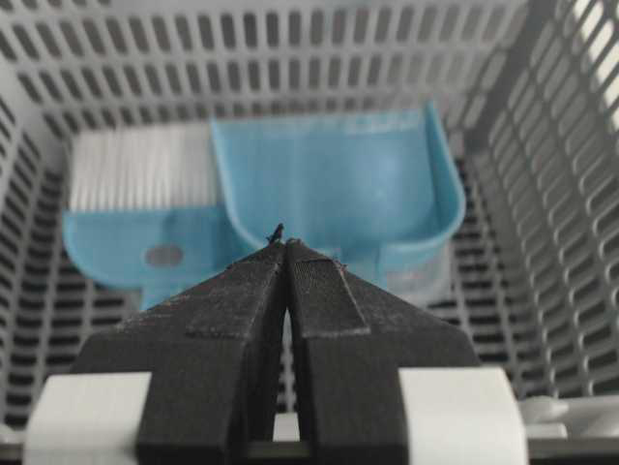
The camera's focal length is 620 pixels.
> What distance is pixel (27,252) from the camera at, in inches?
16.8 inches or so.
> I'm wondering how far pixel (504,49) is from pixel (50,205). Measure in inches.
I get 14.5 inches.
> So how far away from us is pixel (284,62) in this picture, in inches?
Approximately 18.6 inches.
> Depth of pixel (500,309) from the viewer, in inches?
It's roughly 16.8 inches from the lens.
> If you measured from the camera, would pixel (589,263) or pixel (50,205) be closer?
Pixel (589,263) is closer.
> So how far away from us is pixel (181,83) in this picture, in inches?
Close to 18.7 inches.
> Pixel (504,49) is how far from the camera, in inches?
Maybe 18.7 inches.
